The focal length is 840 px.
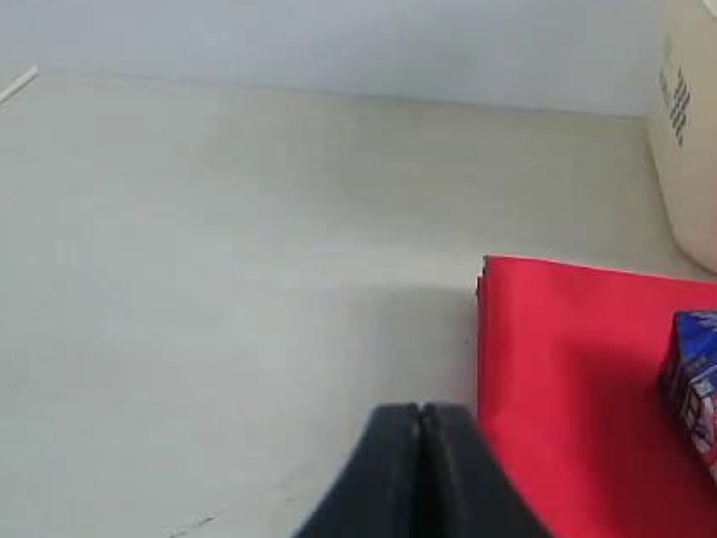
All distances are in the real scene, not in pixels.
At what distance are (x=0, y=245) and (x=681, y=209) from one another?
0.400m

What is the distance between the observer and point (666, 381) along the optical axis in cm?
37.6

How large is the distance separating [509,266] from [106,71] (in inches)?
16.79

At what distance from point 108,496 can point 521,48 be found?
452mm

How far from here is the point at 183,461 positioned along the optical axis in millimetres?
369

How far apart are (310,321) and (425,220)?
12.2cm

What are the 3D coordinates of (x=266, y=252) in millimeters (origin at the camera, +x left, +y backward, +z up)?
(54, -500, 10)

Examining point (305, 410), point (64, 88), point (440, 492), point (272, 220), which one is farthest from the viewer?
point (64, 88)

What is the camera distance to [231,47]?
679 mm

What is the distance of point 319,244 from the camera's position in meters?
0.507

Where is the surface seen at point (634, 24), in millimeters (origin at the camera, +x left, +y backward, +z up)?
(-208, -620, 184)

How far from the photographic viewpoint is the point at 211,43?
679mm

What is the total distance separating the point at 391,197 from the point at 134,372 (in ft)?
0.696

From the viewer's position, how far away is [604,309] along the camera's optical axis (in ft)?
1.386

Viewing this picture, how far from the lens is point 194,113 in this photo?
653 mm

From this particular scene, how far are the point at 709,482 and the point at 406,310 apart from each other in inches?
6.90

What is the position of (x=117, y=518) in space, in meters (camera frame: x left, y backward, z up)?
(0.094, -0.345, -0.098)

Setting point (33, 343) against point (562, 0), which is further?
point (562, 0)

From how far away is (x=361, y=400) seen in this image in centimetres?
39.9

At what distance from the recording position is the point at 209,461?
36.9cm

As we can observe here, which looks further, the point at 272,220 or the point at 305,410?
the point at 272,220

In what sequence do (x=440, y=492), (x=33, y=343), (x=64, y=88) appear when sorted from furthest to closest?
(x=64, y=88) → (x=33, y=343) → (x=440, y=492)
